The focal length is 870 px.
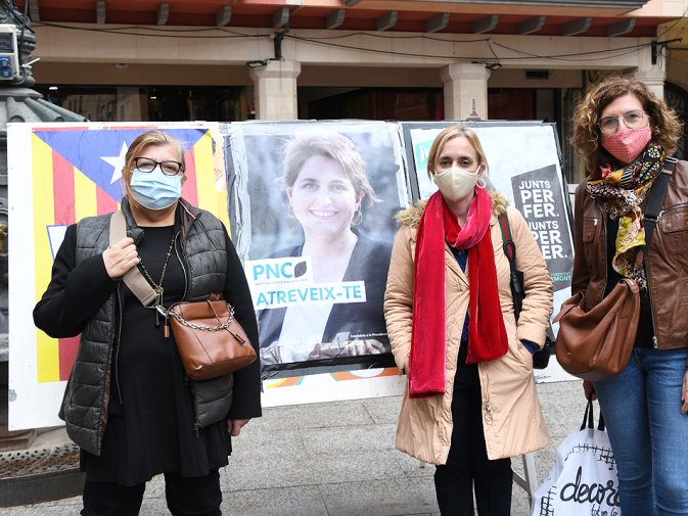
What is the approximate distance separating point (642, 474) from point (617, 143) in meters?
1.16

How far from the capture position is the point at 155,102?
16.6m

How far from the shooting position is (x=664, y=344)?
2.79m

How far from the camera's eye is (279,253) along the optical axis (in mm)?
3619

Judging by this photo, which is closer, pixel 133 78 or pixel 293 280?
pixel 293 280

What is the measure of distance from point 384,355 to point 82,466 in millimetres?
1274

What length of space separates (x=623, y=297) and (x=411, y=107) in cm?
1590

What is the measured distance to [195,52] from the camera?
47.9 feet

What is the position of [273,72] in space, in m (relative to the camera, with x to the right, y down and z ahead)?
(-1.19, -3.16, 14.74)

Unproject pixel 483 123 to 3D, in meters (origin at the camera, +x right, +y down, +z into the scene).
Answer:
(0.65, -0.63, 4.02)

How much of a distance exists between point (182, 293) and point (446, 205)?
1055 mm

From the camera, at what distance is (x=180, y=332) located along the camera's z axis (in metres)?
2.72

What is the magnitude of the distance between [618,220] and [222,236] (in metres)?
1.35

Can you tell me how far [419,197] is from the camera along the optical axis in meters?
3.79

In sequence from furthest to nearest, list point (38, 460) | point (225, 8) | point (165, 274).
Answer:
1. point (225, 8)
2. point (38, 460)
3. point (165, 274)

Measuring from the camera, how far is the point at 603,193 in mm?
2946

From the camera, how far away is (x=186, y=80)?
16430 mm

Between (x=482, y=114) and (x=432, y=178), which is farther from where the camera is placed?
(x=482, y=114)

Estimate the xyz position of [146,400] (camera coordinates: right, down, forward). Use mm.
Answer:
(-624, 450, 2767)

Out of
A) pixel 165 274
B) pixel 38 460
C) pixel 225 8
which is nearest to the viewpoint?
pixel 165 274

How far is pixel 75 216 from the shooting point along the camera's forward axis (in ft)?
11.3

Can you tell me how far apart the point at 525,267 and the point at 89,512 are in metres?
1.77

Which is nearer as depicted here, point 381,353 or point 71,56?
point 381,353
